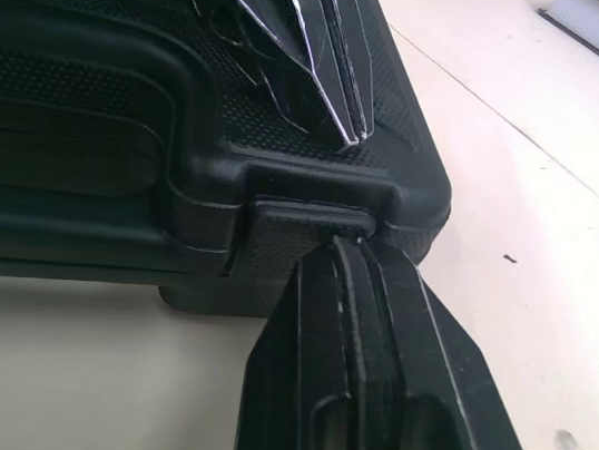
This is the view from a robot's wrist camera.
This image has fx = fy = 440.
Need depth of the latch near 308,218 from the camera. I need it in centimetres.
9.1 centimetres

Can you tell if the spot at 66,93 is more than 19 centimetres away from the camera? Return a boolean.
false

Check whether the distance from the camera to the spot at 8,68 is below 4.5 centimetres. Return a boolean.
false

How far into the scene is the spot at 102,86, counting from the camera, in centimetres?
10.1 centimetres

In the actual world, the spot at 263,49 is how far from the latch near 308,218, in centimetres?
3.5 centimetres

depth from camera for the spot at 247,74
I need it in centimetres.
9.6 centimetres

